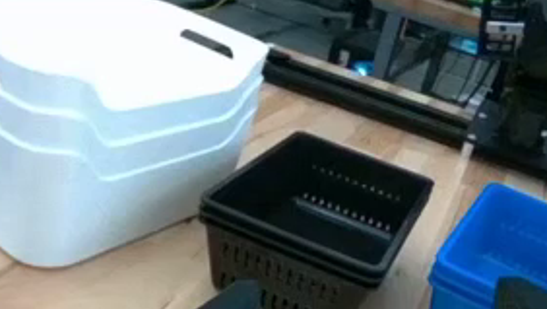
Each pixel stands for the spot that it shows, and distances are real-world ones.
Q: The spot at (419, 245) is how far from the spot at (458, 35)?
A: About 64.5 inches apart.
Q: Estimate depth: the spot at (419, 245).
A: Somewhere near 20.0 inches.
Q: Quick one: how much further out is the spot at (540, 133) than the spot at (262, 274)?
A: Roughly 13.9 inches farther from the camera.
